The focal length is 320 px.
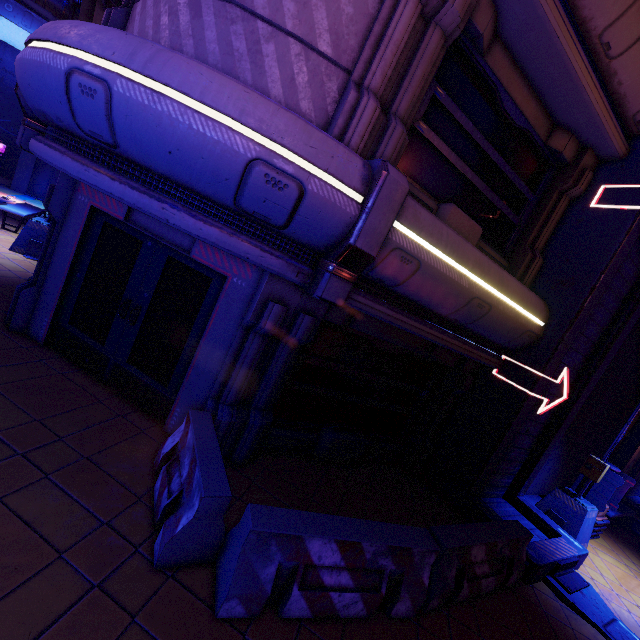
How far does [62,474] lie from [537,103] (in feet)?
29.7

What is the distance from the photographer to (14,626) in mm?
2355

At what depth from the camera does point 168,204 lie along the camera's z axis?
361 centimetres

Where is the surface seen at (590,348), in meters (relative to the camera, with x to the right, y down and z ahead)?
(6.08, 0.64, 7.19)

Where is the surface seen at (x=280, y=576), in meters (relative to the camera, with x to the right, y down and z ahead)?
(-0.40, 2.58, 3.22)

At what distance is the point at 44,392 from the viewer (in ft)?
15.2

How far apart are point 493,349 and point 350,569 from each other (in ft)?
16.5

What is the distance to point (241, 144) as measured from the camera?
3.20 metres

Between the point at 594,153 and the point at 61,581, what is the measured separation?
10.1m

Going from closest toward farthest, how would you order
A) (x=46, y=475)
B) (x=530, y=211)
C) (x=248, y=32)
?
(x=46, y=475) → (x=248, y=32) → (x=530, y=211)

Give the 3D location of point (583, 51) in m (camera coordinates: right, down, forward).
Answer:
(3.96, -4.03, 4.81)

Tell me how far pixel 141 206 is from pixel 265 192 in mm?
1461

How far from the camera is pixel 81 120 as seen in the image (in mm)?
3502

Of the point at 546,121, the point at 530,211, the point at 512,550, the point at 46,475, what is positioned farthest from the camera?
the point at 530,211

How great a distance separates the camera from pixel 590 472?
7.56 meters

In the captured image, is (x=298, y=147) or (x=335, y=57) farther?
(x=335, y=57)

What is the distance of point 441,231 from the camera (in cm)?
448

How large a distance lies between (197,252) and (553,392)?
787cm

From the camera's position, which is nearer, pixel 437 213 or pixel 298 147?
pixel 298 147

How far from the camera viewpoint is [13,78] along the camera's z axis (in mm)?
18141

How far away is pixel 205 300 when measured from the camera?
4.84 metres

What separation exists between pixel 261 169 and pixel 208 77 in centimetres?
102

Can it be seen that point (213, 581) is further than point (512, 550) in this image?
No
